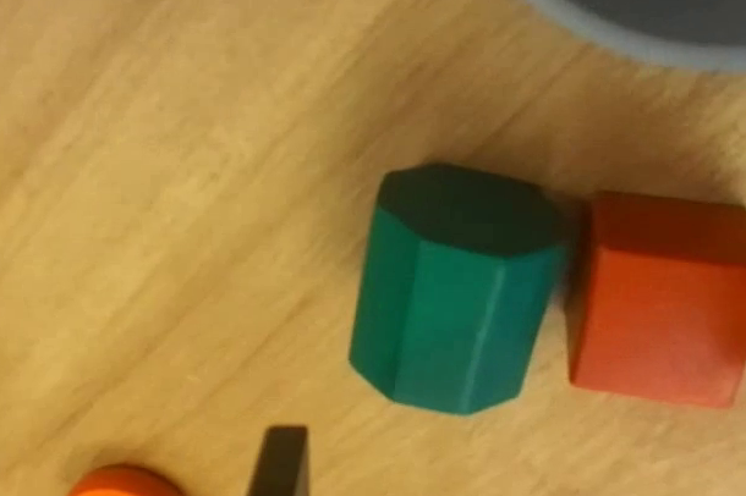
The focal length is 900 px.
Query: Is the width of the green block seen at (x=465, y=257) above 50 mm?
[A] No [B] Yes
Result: [A]
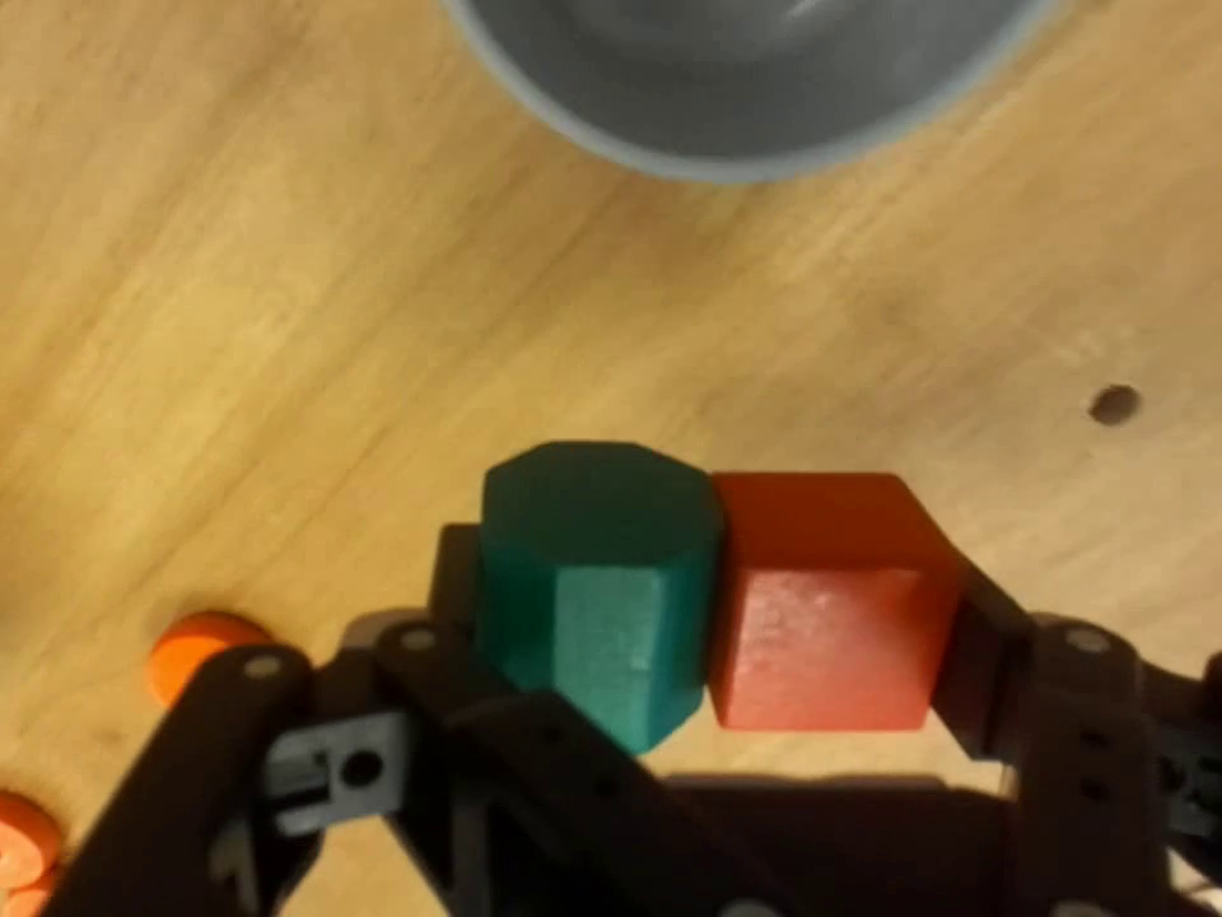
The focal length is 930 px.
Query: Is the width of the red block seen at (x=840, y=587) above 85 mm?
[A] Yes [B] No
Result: [B]
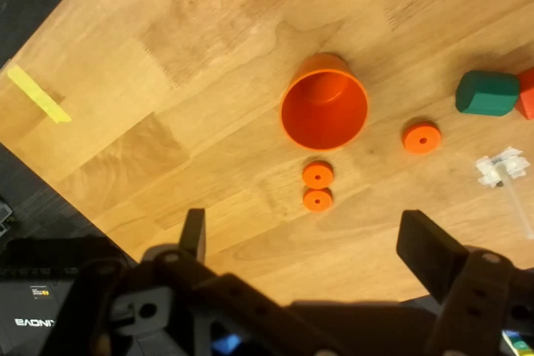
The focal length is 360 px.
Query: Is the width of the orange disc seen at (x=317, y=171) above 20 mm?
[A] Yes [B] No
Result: [A]
